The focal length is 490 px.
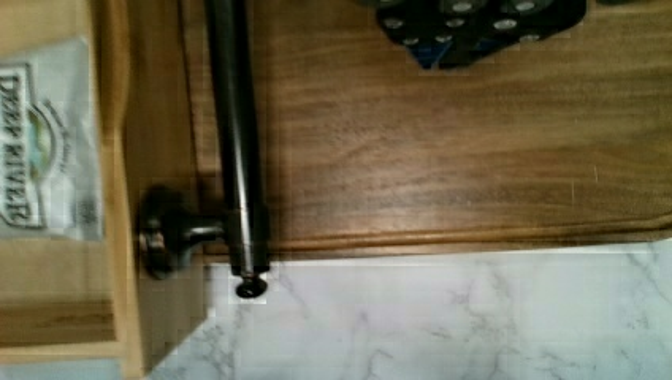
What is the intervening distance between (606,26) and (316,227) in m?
0.222

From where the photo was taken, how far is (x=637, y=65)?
304 mm

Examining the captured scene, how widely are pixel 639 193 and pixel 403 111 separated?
156 mm

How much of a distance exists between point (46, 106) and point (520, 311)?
32.9 centimetres

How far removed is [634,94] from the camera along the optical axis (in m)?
0.305

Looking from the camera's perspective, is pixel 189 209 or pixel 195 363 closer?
pixel 189 209

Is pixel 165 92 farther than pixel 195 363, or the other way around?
pixel 195 363

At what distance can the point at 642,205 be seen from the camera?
308 millimetres

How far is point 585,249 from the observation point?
12.79 inches

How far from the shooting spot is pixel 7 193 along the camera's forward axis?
28.9 cm

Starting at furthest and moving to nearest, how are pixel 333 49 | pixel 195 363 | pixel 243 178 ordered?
pixel 195 363
pixel 333 49
pixel 243 178

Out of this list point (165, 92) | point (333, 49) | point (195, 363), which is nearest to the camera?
point (165, 92)

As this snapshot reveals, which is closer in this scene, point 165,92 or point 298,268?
point 165,92

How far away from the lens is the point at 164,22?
0.975ft

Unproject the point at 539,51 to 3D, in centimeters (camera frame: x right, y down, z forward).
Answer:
(12.3, -8.4, 30.8)

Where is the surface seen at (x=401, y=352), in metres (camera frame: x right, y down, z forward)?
(0.040, 0.116, 0.340)

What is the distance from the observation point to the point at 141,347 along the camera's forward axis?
0.779 feet

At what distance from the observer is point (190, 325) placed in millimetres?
299

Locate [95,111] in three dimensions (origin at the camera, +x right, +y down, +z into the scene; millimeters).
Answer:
(-118, -35, 233)

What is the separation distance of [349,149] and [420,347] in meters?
0.146

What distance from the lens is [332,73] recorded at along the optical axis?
1.048 ft

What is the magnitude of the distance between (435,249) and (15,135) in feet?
0.875

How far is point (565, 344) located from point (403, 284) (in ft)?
0.376
